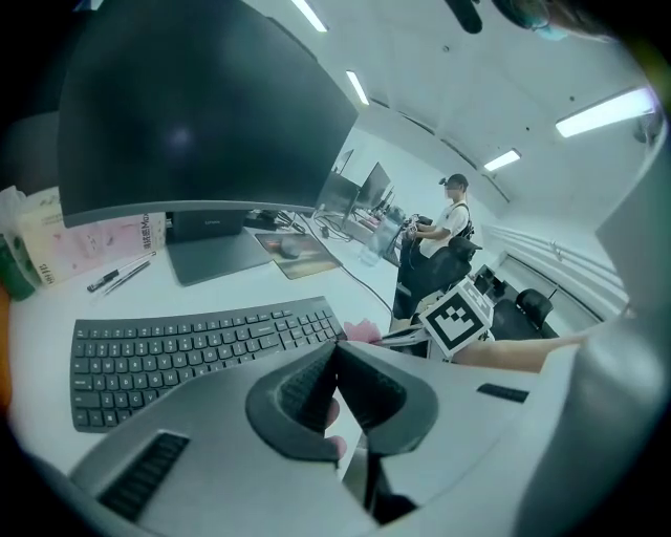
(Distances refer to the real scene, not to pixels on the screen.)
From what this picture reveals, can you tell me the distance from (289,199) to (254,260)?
174mm

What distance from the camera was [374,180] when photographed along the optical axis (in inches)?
43.65

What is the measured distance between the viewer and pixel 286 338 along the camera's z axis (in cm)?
22.4

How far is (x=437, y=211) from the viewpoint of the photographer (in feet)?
12.497

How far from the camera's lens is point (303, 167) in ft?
1.108

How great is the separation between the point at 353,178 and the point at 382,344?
4.857 metres

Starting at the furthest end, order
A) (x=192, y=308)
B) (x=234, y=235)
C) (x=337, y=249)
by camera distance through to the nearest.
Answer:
(x=337, y=249) > (x=234, y=235) > (x=192, y=308)

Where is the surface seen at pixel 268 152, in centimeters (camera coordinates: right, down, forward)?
(-12.2, -21.5, 24.8)

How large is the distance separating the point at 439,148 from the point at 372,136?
192.6cm

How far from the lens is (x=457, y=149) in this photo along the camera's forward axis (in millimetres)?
3186

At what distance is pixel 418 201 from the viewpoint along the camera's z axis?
12.778 feet

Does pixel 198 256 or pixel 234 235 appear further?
pixel 234 235

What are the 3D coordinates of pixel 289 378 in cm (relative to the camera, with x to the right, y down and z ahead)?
(-2.0, 5.1, 6.3)

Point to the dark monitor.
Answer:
[199,115]

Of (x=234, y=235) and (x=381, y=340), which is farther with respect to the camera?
(x=234, y=235)

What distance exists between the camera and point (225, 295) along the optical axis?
24.9 centimetres

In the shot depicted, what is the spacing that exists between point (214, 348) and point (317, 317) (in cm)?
17.5

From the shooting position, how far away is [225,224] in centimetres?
33.9
